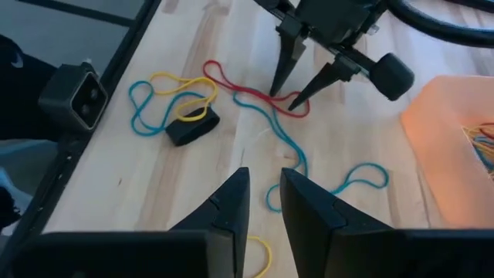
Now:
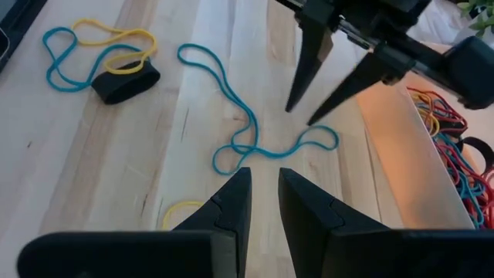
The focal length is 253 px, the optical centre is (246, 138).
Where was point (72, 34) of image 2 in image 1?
[150, 86]
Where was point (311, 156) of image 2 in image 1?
[360, 194]
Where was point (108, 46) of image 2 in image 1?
[177, 94]
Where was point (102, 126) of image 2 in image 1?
[173, 165]
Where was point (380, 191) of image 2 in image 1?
hidden
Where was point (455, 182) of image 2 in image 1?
out of view
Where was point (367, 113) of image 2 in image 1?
[419, 150]
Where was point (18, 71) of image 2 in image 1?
[111, 120]
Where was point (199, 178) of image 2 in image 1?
[254, 214]
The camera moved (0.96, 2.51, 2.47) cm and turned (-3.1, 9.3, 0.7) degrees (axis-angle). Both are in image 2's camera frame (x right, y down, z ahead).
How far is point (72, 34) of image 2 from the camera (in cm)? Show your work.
In image 1: (150, 86)
Lens distortion: small
Corrected for the turn = (150, 86) rotated by (3.1, -9.3, -0.7) degrees = (97, 68)
Disparity in y = 68 − 34 = 34 px
Pixels from centre = 68 − 138 = -70 px
Depth = (focal length × move down − pixels from centre × move ahead) / disparity = (253 × 2.51 − (-70) × 2.47) / 34 = (635.03 − (-172.9)) / 34 = 807.93 / 34 = 23.8 cm
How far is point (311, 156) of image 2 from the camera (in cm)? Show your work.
In image 1: (360, 194)
Lens distortion: small
Corrected for the turn = (360, 194) rotated by (3.1, -9.3, -0.7) degrees = (313, 176)
Disparity in y = 176 − 156 = 20 px
Pixels from centre = 176 − 138 = 38 px
Depth = (focal length × move down − pixels from centre × move ahead) / disparity = (253 × 2.51 − 38 × 2.47) / 20 = (635.03 − 93.86) / 20 = 541.17 / 20 = 27.1 cm
